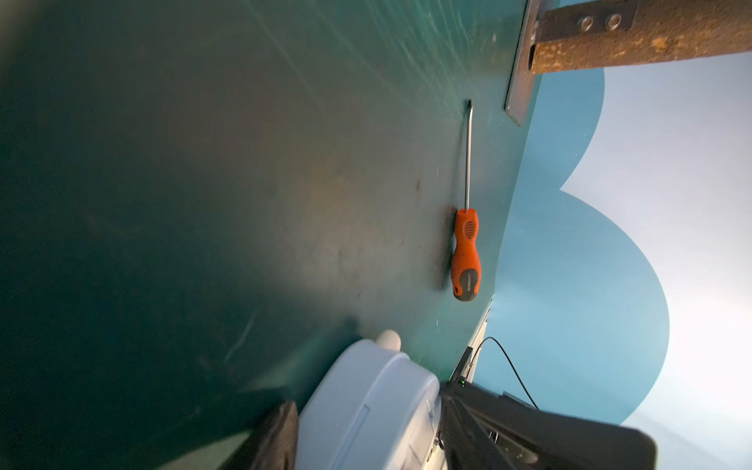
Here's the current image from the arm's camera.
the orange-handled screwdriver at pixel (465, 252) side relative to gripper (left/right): right
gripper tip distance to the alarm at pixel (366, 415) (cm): 0.5
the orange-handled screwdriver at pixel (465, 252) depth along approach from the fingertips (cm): 13.2
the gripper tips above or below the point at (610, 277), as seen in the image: below
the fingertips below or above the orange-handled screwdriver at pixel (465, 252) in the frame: below
